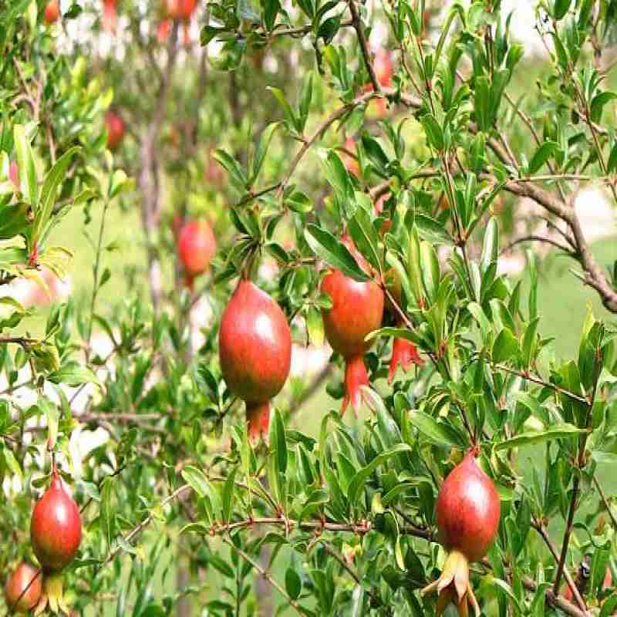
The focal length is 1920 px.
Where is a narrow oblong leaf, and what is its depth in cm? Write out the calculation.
Location: (333, 252)
Opposite edges: (306, 227), (367, 280)
Size in pixels = sqrt((367 - 306)**2 + (280 - 227)**2) = 81 px
Physical size ~ 4.0 cm
Depth = focal length * physical size / size in pixels = 1920 * 4.0 / 81 = 94.8 cm
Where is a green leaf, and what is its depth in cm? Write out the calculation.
Location: (541, 436)
Opposite edges: (495, 446), (584, 429)
Size in pixels = sqrt((584 - 495)**2 + (446 - 429)**2) = 91 px
Physical size ~ 4.1 cm
Depth = focal length * physical size / size in pixels = 1920 * 4.1 / 91 = 86.5 cm
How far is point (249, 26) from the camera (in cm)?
105.8
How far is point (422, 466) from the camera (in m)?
0.962
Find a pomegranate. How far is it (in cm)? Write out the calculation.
Location: (352, 324)
Opposite edges: (346, 237), (355, 412)
Size in pixels = sqrt((355 - 346)**2 + (412 - 237)**2) = 175 px
Physical size ~ 8.9 cm
Depth = focal length * physical size / size in pixels = 1920 * 8.9 / 175 = 97.6 cm
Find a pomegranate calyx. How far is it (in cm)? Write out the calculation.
Location: (354, 382)
Opposite edges: (355, 416), (358, 355)
Size in pixels = sqrt((358 - 355)**2 + (416 - 355)**2) = 61 px
Physical size ~ 3.2 cm
Depth = focal length * physical size / size in pixels = 1920 * 3.2 / 61 = 100.7 cm
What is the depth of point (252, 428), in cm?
100.5
